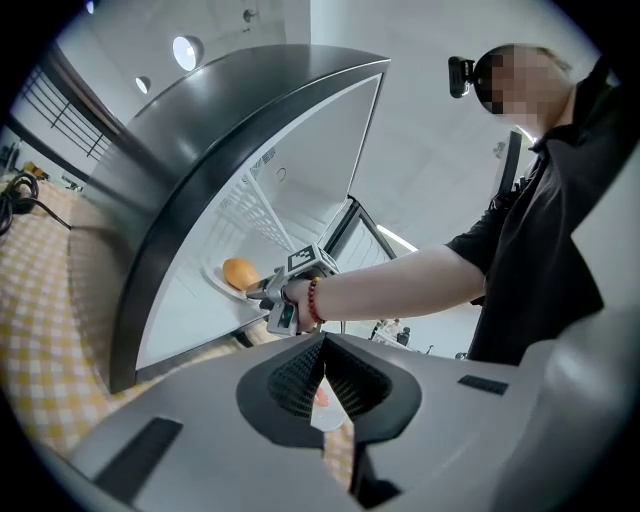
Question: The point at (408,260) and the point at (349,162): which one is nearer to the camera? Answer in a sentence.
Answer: Comparing the point at (408,260) and the point at (349,162), the smaller distance from the camera belongs to the point at (408,260).

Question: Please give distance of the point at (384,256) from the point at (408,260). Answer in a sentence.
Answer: A string stretched from the point at (384,256) to the point at (408,260) would measure 47.5 cm.

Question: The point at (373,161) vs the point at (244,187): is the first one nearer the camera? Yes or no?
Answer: No

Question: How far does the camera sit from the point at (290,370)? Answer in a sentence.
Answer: Measured from the camera, the point at (290,370) is 6.8 cm away.

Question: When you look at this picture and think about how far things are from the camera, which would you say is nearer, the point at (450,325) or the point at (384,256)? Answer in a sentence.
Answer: Between the point at (450,325) and the point at (384,256), the one more in the foreground is the point at (384,256).

